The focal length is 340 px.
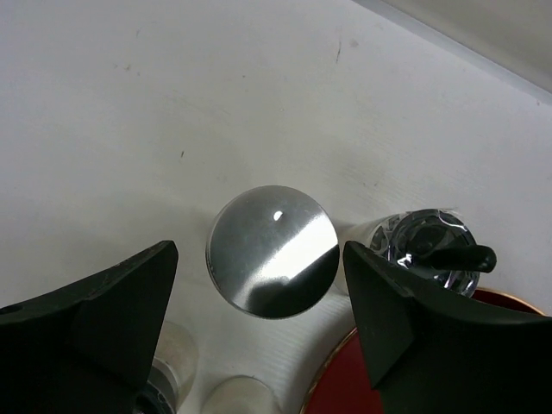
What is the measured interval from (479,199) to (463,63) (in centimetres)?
14.8

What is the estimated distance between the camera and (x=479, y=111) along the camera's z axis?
347mm

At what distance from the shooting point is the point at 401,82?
1.111 ft

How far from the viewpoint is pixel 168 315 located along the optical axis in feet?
0.891

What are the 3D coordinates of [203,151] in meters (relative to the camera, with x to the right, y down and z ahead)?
(-0.059, -0.053, 0.297)

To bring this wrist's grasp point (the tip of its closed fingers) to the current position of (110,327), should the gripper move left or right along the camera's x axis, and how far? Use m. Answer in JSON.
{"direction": "left", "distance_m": 0.038}

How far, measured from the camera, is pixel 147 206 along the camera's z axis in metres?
0.283

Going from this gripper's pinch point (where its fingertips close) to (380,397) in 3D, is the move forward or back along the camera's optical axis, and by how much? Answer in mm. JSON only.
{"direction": "back", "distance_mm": 49}

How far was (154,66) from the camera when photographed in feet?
0.995

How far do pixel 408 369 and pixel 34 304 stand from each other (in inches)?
3.59

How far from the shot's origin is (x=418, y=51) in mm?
348

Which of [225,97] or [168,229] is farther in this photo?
[225,97]

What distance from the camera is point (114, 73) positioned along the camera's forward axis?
0.297m

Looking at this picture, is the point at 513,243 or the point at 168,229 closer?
the point at 168,229

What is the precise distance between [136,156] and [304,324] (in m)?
0.203

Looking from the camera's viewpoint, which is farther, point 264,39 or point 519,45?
point 519,45

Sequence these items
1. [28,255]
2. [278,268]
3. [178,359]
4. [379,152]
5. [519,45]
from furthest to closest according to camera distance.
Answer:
[519,45] → [379,152] → [28,255] → [178,359] → [278,268]

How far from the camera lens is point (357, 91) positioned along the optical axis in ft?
1.080

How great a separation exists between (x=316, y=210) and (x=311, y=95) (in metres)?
0.204

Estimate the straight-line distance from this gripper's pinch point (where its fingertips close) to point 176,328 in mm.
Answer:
151

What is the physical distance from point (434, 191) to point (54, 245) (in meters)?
0.341

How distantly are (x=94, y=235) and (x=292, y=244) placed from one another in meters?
0.200

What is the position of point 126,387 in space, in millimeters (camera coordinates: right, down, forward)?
(-43, 52, 99)

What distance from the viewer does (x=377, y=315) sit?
0.103 meters

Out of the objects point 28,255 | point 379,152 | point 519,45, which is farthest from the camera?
point 519,45

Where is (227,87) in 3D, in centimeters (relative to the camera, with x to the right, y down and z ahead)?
(-3.9, -11.5, 31.0)

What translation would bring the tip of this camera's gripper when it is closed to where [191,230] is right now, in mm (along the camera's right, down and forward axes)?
(-61, -1, 135)
